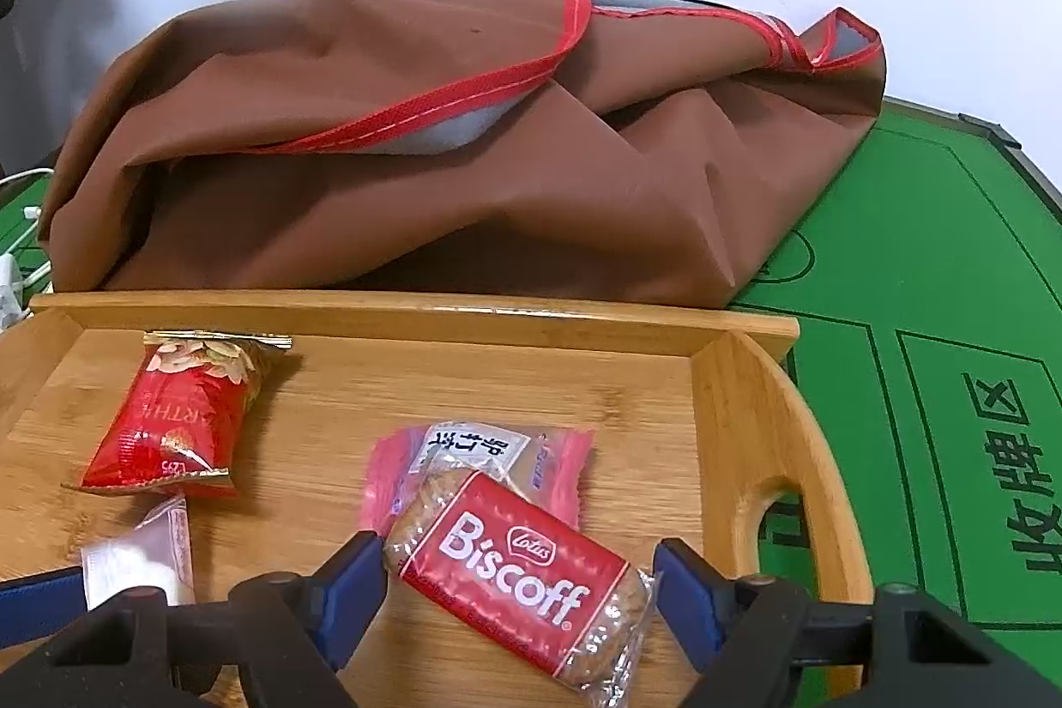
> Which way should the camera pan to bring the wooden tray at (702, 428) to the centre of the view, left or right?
right
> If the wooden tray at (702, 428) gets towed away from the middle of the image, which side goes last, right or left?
left
